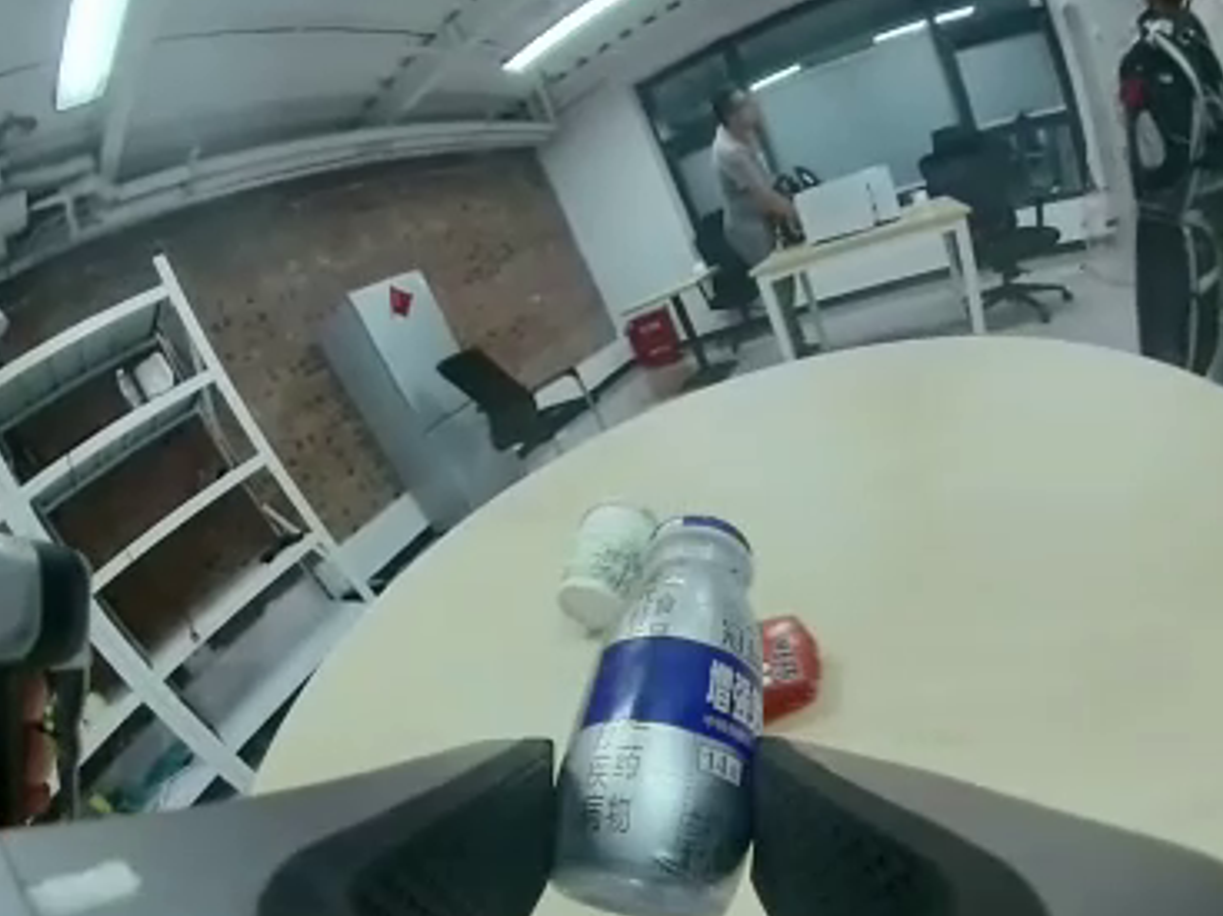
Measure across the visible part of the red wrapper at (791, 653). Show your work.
Actual size ≈ 5.4 cm
Endpoints: (790, 616), (793, 710)
Size in pixels = √((793 - 790)² + (710 - 616)²) = 94 px
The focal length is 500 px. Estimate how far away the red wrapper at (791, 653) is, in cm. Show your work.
Distance from the camera = focal length × actual size / size in pixels = 500 × 5.4 / 94 = 28.7 cm
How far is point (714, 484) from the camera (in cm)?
55.0
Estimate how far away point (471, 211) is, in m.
3.87
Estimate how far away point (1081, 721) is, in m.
0.19
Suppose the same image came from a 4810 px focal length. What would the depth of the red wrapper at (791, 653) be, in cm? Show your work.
Distance from the camera = focal length × actual size / size in pixels = 4810 × 5.4 / 94 = 276.3 cm
